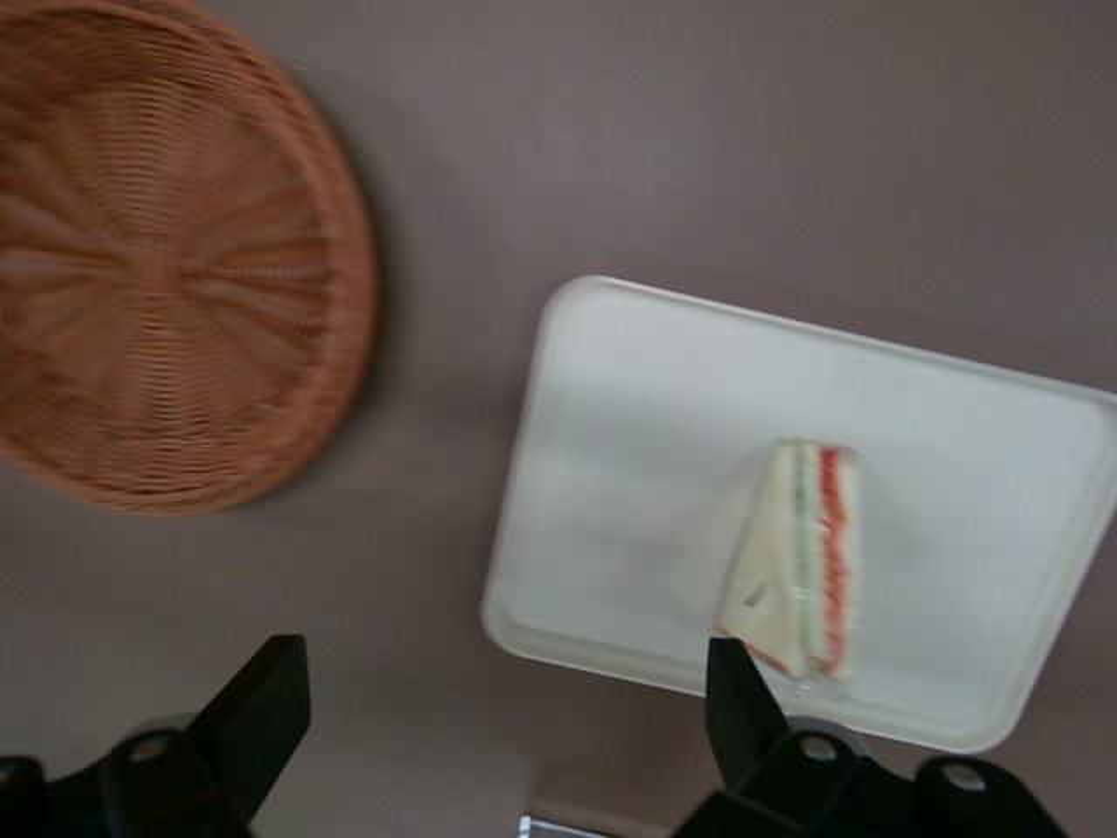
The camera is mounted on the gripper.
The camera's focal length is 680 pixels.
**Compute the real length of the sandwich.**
152 millimeters

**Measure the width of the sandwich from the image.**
77 millimeters

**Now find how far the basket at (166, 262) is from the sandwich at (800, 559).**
440 millimeters

